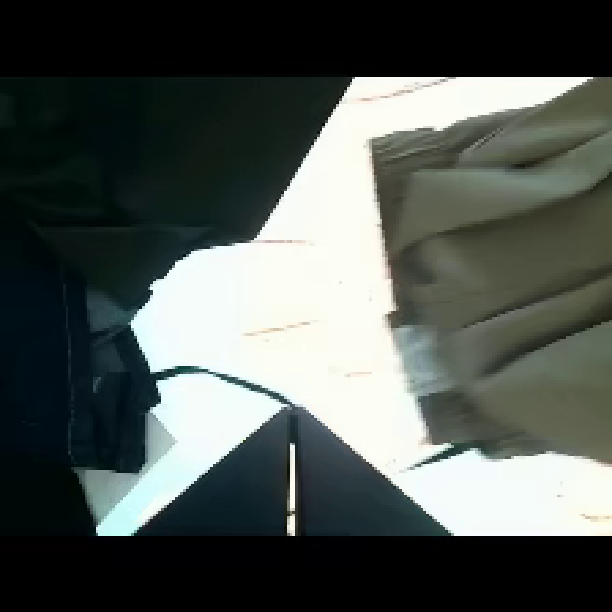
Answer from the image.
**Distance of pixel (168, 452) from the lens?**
19.2 inches

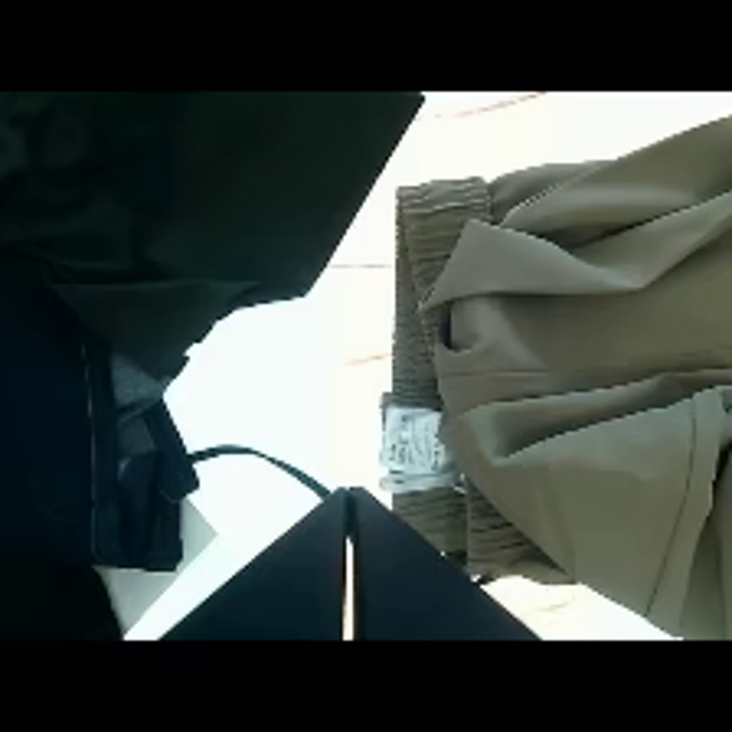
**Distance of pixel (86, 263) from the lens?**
19.2 inches

